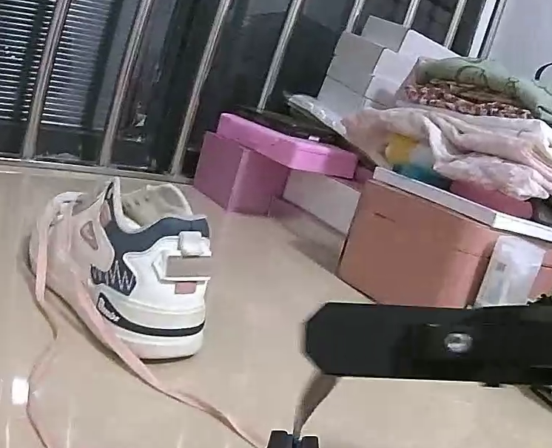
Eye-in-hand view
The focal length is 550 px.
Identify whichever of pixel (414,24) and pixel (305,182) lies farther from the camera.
Pixel (414,24)

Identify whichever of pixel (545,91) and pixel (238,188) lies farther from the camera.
Pixel (238,188)

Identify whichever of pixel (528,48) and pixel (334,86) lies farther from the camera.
Pixel (528,48)

